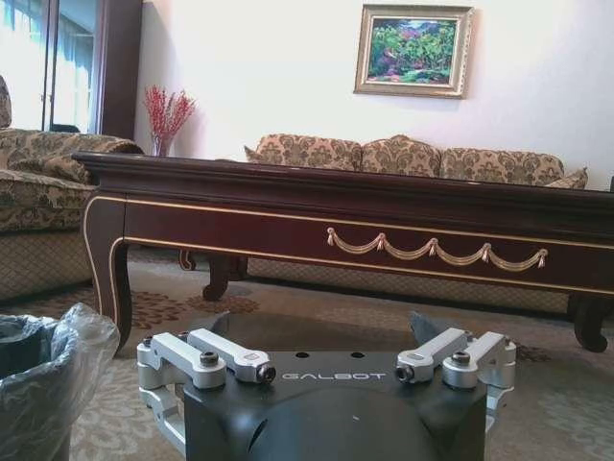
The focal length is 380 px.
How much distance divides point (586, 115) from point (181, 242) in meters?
2.96

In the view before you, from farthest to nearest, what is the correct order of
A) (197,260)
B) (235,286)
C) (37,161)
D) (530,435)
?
1. (197,260)
2. (235,286)
3. (37,161)
4. (530,435)

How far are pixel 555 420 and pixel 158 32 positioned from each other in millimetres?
3521

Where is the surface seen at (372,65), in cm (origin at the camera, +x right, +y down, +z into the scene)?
(53.0, -125.9, 281.7)

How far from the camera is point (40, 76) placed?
2.85m

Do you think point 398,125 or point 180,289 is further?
point 398,125

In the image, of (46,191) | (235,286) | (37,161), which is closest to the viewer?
(46,191)

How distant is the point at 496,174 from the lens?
2381mm

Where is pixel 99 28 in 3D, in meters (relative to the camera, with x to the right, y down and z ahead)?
(-1.474, -1.488, 2.707)

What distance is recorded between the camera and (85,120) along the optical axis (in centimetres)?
284.2

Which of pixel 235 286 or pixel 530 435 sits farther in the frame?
pixel 235 286

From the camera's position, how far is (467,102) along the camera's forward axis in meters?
2.73

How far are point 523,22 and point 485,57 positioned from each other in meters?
0.34

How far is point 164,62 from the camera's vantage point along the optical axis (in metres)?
3.08

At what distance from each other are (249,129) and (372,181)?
2.40m

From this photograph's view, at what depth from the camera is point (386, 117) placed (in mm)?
2831

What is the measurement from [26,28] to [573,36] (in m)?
4.00

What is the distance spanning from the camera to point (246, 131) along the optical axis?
3001mm

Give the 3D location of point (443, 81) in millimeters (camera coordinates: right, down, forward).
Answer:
(1037, -1115, 2740)

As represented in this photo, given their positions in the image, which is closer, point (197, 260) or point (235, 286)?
point (235, 286)

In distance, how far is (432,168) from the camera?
2520 mm

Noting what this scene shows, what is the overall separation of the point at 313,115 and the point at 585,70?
6.325ft

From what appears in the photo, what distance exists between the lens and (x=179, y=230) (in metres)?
0.89
